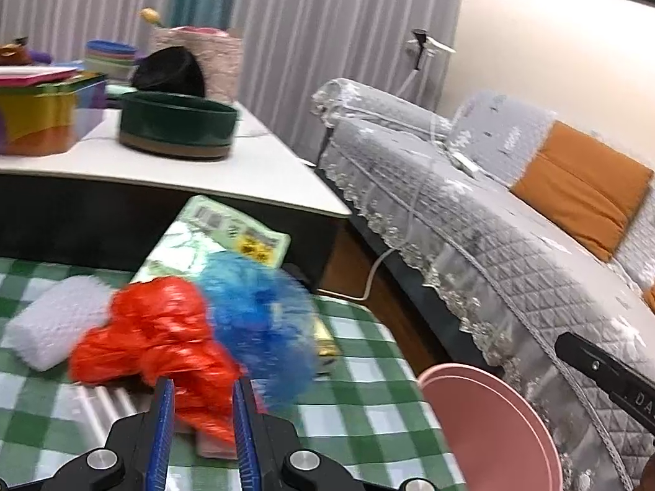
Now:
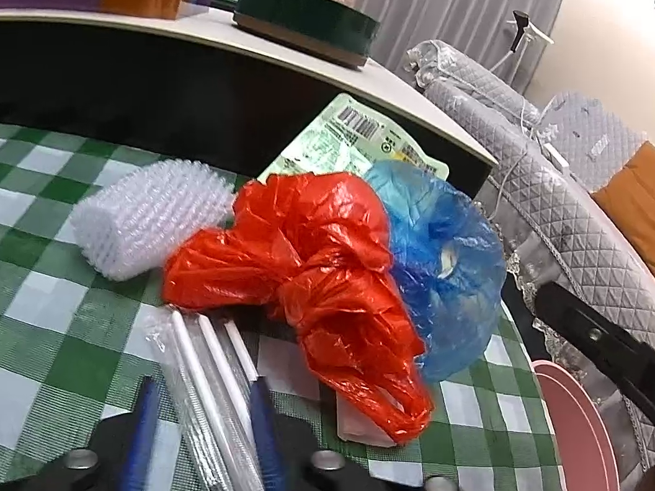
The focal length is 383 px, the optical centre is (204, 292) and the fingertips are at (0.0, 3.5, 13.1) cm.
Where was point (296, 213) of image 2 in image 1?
[139, 313]
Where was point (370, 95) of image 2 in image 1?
[219, 191]
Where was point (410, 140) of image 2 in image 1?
[253, 222]
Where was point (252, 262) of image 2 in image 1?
[120, 348]
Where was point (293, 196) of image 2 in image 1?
[136, 301]
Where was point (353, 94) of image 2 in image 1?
[205, 194]
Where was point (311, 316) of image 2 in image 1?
[158, 378]
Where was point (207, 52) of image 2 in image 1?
[88, 184]
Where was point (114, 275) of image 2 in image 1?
[39, 368]
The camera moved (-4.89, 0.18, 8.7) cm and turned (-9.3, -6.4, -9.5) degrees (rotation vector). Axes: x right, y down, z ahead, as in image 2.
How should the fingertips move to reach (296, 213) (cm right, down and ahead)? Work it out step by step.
Match in image 1: (139, 313)
Lens distortion: small
Corrected for the turn = (139, 313) rotated by (9.3, 6.4, 9.5) degrees = (185, 244)
Disparity in x = 185 − 296 = -111 px
Pixels from centre = 185 − 204 = -19 px
Depth = (focal length × move right − pixels from centre × move ahead) ÷ disparity = (383 × (-4.89) − (-19) × 8.7) ÷ (-111) = (-1872.87 − (-165.3)) ÷ (-111) = -1707.57 ÷ (-111) = 15.4 cm
Right of the camera ≈ 3.8 cm
Down from the camera ≈ -3.3 cm
From the fingertips = (right, down, depth) − fingertips = (3.8, -3.3, 15.4) − (0.0, 3.5, 13.1) = (3.8, -6.8, 2.3) cm
If I closed now, would that point be between the fingertips? no
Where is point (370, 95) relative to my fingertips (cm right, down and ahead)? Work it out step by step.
Match in image 1: (219, 191)
Lens distortion: too large to triangulate
Depth by eye ≈ 22.8 cm
Right of the camera ≈ 11.8 cm
Down from the camera ≈ -14.1 cm
From the fingertips = (right, down, depth) − fingertips = (11.8, -14.1, 22.8) − (0.0, 3.5, 13.1) = (11.8, -17.6, 9.7) cm
If I closed now, would that point be between the fingertips? no
